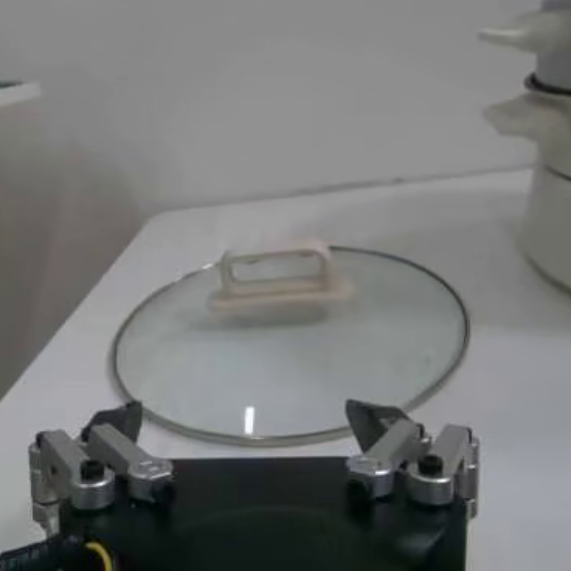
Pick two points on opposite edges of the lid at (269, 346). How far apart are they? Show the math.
Real span ~ 27.2 cm
Edge pixels: (112, 365), (468, 324)
Span in the image = sqrt((468 - 112)**2 + (365 - 324)**2) = 358 px
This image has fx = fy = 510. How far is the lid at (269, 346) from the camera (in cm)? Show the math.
Depth = focal length * real span / span in the image = 510 * 27.2 / 358 = 38.7 cm
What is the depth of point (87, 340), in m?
0.456
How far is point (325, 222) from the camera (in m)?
0.617
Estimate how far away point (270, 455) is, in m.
0.296
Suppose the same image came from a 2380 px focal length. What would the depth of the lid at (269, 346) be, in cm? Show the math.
Depth = focal length * real span / span in the image = 2380 * 27.2 / 358 = 180.8 cm
